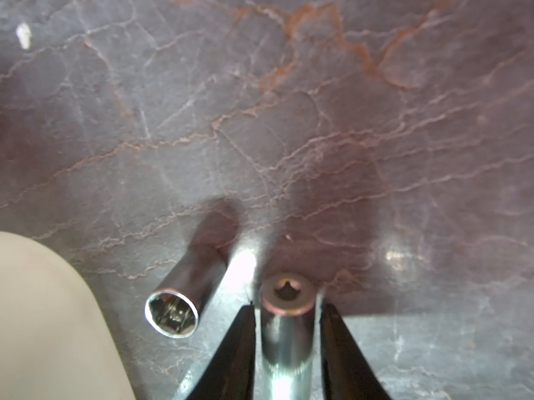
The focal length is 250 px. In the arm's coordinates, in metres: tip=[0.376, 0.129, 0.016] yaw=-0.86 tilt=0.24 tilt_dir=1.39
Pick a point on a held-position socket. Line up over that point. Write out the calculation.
Held-position socket: pixel (286, 345)
Where the gripper would land: (285, 322)
Gap right in the image ~ 0.003 m
Gap up in the image ~ 0.003 m
Image right, in the arm's axes = (cos(yaw), sin(yaw)) = (cos(-0.86), sin(-0.86)) = (0.652, -0.758)
Image up, in the arm's axes = (-sin(yaw), cos(yaw)) = (0.758, 0.652)
Move = gap right * image right + gap up * image up = 0.003 * (0.652, -0.758) + 0.003 * (0.758, 0.652) = (0.004, 0.000) m
New position = tip + move = (0.376, 0.129) + (0.004, 0.000) = (0.380, 0.129) m
Length of the move = sqrt(0.004**2 + 0.000**2) = 0.004 m
Lined up before moving (within 0.02 m)? 0.004 < 0.02, so yes
